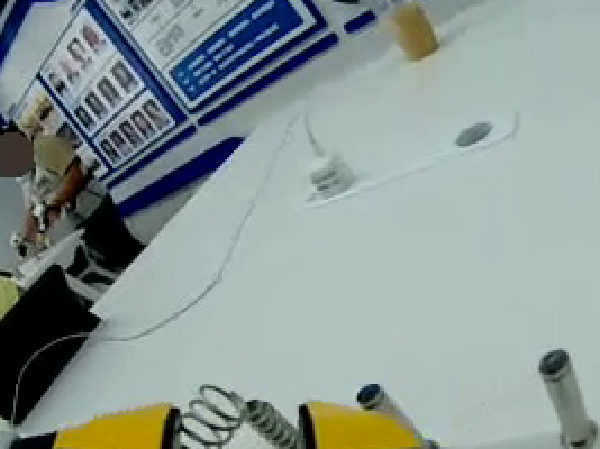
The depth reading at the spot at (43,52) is 124.8 inches.
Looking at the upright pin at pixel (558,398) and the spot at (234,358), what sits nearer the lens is the upright pin at pixel (558,398).
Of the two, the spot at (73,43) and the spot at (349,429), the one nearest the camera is the spot at (349,429).
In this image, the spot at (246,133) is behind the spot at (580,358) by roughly 107.9 inches.
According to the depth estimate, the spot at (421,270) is 13.1 inches from the camera.
